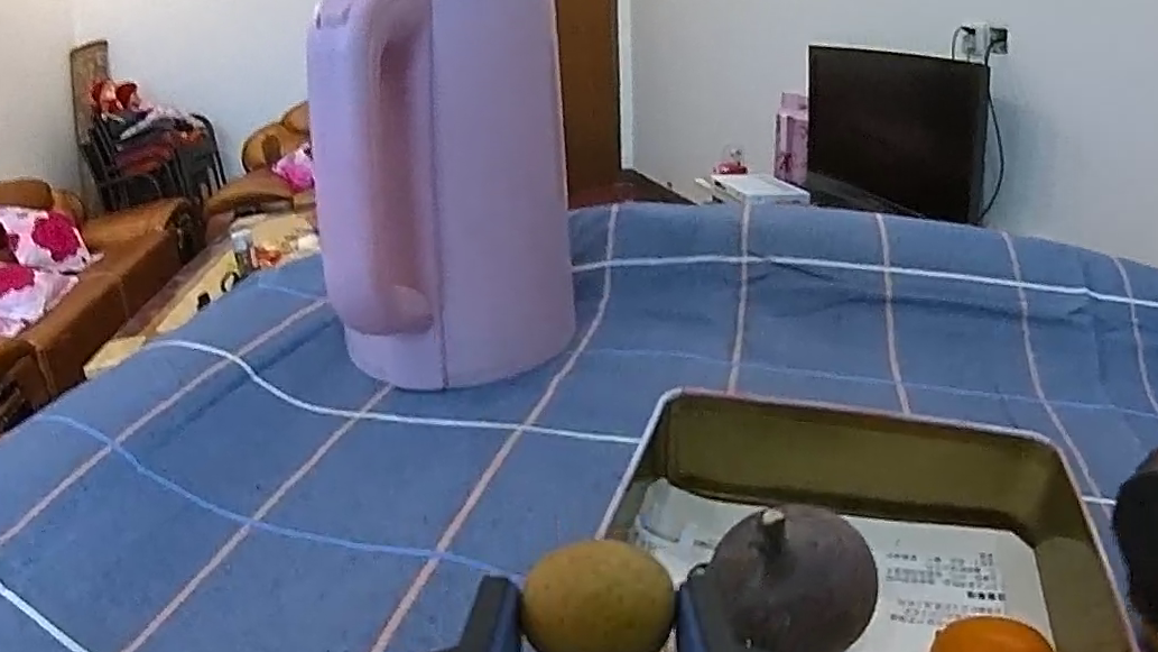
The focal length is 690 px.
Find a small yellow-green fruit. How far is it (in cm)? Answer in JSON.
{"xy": [600, 603], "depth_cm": 10.8}
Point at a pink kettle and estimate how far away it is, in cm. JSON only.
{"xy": [443, 174], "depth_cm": 29.6}
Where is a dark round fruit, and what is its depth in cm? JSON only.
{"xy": [802, 589], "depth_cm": 16.7}
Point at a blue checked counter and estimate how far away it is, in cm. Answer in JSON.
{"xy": [168, 556], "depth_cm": 22.5}
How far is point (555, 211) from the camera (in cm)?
35.5
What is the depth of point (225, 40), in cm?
313.5
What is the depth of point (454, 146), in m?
0.29
